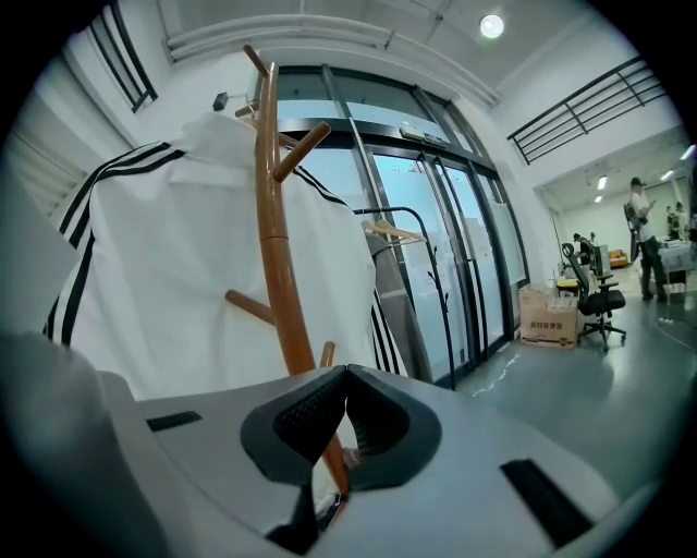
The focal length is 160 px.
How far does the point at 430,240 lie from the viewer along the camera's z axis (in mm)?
1377

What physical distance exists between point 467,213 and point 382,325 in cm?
196.7

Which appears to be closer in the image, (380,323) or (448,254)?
(380,323)

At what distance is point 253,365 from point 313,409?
0.567ft

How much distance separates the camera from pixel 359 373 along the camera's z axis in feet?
0.311

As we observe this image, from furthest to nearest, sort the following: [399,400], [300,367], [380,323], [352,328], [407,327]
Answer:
[407,327] → [380,323] → [352,328] → [300,367] → [399,400]

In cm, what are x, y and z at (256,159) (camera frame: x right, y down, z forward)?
(-12.3, -16.2, 17.1)

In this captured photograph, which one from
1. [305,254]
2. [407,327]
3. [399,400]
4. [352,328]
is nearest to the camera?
[399,400]

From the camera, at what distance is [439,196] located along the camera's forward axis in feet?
4.658

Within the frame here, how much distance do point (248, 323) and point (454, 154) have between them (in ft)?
8.609

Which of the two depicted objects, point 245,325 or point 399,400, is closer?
point 399,400

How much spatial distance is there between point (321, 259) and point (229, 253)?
137mm

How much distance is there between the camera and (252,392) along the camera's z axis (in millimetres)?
66

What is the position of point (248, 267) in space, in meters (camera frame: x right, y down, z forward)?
(-0.137, -0.020, 0.204)

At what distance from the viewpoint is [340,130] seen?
1.152 meters

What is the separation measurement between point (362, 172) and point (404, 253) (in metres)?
0.774

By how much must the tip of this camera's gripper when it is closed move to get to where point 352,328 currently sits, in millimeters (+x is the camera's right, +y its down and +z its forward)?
(12, 27, 170)

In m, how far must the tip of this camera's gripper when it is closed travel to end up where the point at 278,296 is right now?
0.096

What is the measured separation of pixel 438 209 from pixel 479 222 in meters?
0.728

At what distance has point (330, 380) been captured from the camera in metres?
0.088

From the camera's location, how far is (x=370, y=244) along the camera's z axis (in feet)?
2.087

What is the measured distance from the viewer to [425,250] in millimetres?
1358

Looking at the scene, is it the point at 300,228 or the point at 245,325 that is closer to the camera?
the point at 245,325

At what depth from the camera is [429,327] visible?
129.8cm

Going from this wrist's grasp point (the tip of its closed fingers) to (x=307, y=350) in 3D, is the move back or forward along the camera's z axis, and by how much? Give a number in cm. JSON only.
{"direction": "forward", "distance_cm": 6.3}

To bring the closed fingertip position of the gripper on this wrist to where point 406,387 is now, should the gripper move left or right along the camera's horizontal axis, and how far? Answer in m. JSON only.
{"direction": "right", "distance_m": 0.038}

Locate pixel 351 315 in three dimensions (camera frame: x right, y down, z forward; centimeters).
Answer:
(0.4, 5.8, 27.9)
